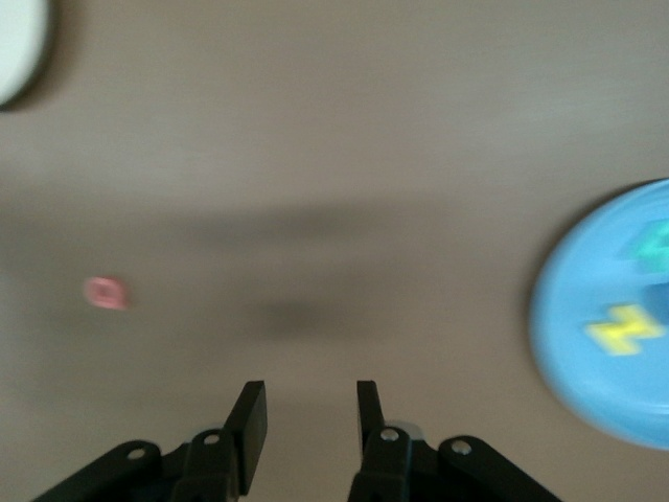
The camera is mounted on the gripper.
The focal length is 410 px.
the red letter span across	3.4 cm
farther object (the blue plate | the red letter)	the red letter
